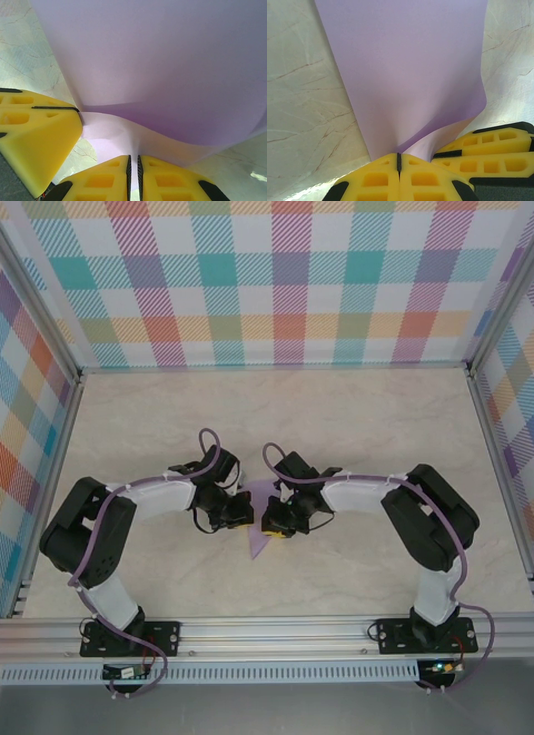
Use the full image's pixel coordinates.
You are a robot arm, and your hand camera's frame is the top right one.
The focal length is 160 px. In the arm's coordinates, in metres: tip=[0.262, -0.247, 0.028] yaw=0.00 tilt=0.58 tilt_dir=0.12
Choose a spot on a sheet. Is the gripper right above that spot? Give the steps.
Sheet: at (404, 71)
Going straight down, the gripper lands at: (389, 152)
Gap right in the image ~ 0.010 m
Gap up in the image ~ 0.049 m
Image right, in the arm's axes = (cos(yaw), sin(yaw)) = (cos(0.00), sin(0.00)) = (1.000, 0.000)
Image up, in the arm's axes = (-sin(yaw), cos(yaw)) = (0.000, 1.000)
Move = gap right * image right + gap up * image up = 0.010 * (1.000, 0.000) + 0.049 * (0.000, 1.000) = (0.010, 0.049) m
Target = tip + move = (0.262, -0.247) + (0.010, 0.049) = (0.272, -0.198) m
Length of the move = sqrt(0.010**2 + 0.049**2) = 0.050 m
Lined up (within 0.02 m)? 0.050 >= 0.02, so no
